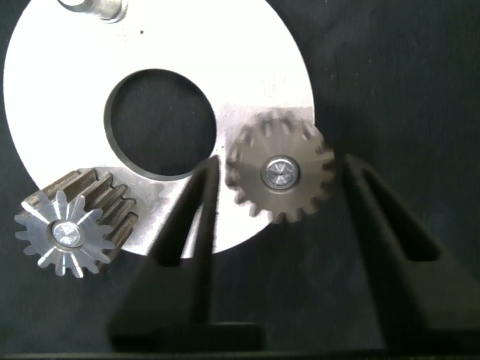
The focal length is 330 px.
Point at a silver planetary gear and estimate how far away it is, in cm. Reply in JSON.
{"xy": [280, 176], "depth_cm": 11.9}
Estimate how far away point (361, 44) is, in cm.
13.8
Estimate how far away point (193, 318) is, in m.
0.067
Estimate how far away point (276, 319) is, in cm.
19.1
